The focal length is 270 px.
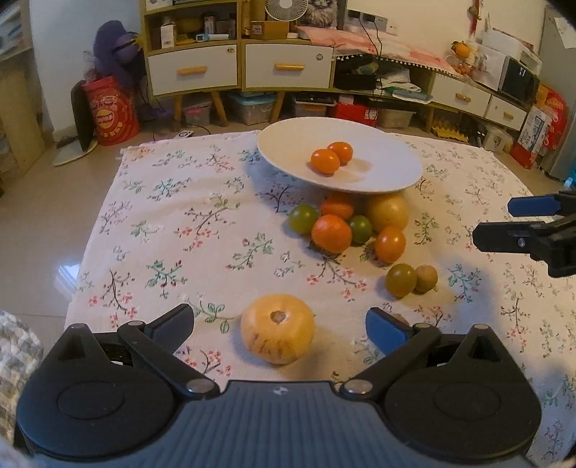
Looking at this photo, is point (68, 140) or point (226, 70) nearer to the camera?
point (226, 70)

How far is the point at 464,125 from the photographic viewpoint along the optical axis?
4.215 ft

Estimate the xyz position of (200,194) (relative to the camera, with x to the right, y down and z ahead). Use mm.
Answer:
(-90, -59, 291)

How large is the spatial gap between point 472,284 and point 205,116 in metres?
1.18

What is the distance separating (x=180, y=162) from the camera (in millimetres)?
339

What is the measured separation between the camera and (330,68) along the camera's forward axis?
932mm

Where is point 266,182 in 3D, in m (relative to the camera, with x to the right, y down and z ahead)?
(-0.015, -0.074, 0.306)

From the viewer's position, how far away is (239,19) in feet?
2.41

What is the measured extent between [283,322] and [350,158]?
0.26 metres

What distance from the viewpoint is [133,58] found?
785 mm

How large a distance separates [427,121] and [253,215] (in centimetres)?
142.2

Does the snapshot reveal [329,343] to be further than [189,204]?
No

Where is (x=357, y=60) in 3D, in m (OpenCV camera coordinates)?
(0.327, -0.783, 0.899)

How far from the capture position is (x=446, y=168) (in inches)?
14.86

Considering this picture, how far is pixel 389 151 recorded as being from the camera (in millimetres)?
339

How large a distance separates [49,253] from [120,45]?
0.85 meters

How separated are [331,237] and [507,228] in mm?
148

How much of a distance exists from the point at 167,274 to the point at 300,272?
4.66 inches

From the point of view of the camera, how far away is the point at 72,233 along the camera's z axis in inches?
27.08

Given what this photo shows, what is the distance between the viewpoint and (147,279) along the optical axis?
218 mm

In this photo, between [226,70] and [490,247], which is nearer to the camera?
[490,247]

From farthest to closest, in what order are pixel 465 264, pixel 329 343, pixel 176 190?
pixel 176 190, pixel 465 264, pixel 329 343

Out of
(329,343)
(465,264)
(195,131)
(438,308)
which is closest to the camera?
(329,343)
